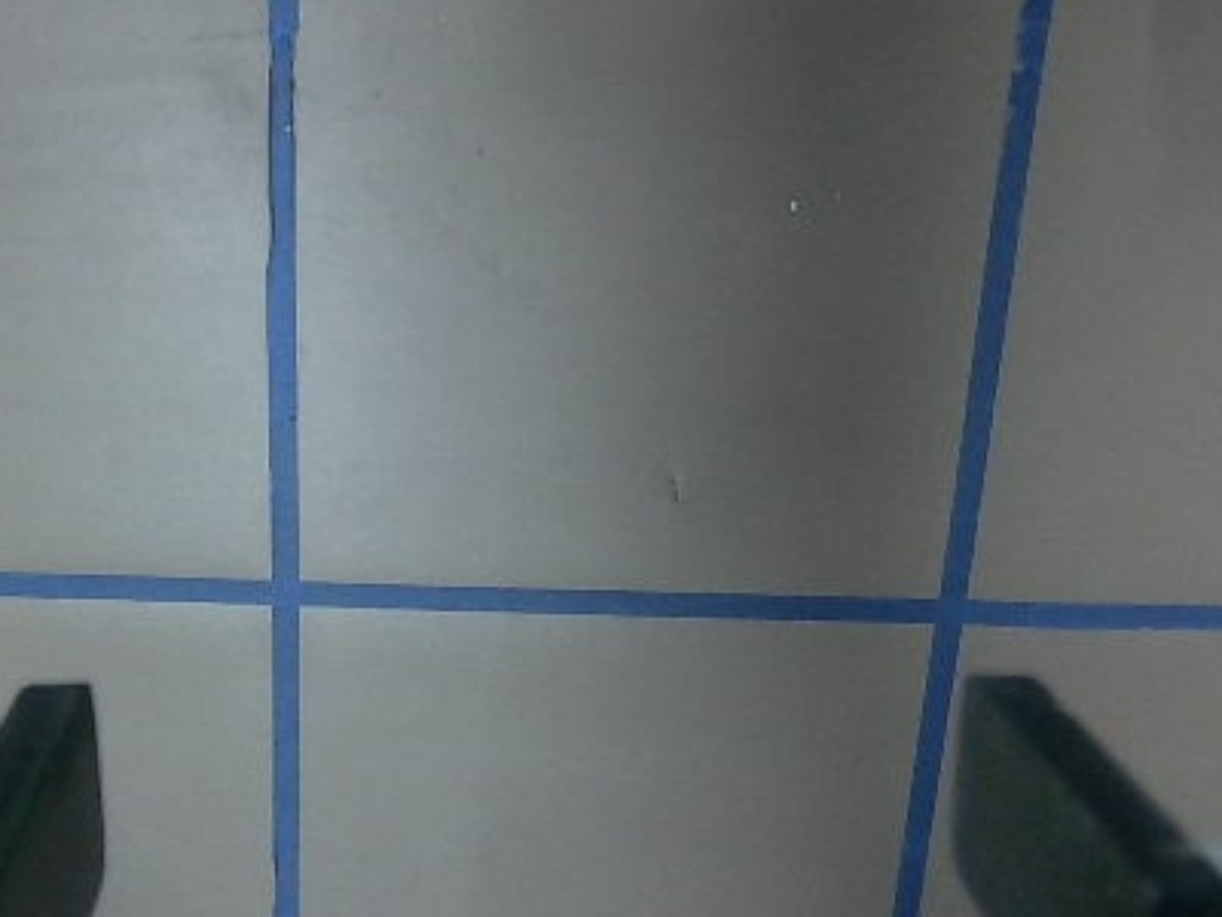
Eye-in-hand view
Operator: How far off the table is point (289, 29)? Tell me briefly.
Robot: Relative to the table, the height of point (289, 29) is 0 inches.
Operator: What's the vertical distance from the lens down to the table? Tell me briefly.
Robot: The lens's height over the table is 18 inches.
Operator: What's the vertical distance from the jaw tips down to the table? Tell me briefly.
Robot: The fingertips are 13 inches off the table.
